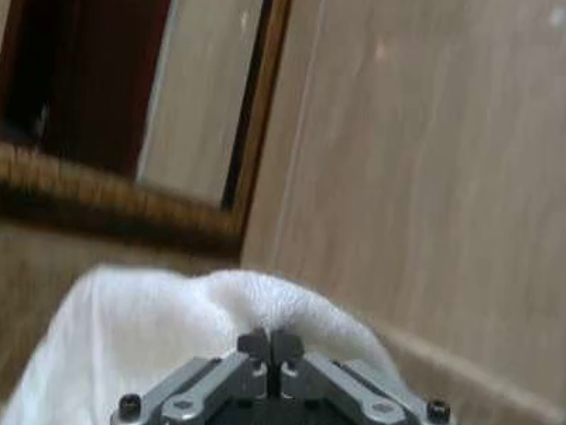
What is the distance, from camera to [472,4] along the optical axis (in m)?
0.581

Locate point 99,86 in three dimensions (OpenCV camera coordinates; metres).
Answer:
(-0.499, -0.256, 1.204)

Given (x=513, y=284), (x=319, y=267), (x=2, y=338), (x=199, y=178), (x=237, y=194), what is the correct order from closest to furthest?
(x=2, y=338) → (x=513, y=284) → (x=237, y=194) → (x=319, y=267) → (x=199, y=178)

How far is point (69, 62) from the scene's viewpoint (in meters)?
1.319

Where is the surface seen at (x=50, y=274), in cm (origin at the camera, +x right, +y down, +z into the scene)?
(-21.2, 4.2, 40.3)

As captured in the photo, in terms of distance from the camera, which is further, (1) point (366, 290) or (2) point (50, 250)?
(1) point (366, 290)

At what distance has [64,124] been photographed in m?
1.293

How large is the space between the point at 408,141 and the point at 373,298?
156 mm

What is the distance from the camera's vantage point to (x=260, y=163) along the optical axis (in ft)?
1.987

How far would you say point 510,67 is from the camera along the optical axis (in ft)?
1.791

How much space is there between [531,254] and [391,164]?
0.176m

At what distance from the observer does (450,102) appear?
0.578 metres

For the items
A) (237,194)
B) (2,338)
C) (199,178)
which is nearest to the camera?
(2,338)

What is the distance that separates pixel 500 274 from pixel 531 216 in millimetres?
56

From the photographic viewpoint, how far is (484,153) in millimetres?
548

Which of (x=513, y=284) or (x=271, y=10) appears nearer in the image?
(x=513, y=284)

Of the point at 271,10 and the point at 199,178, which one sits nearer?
the point at 271,10

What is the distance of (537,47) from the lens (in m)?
0.534

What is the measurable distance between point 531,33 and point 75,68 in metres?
1.181

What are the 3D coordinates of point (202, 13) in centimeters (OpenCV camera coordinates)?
(-14.7, -27.2, 82.0)

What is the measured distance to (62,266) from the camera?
0.411m

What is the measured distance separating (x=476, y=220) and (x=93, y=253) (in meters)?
0.417

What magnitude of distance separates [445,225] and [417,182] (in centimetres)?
5.3
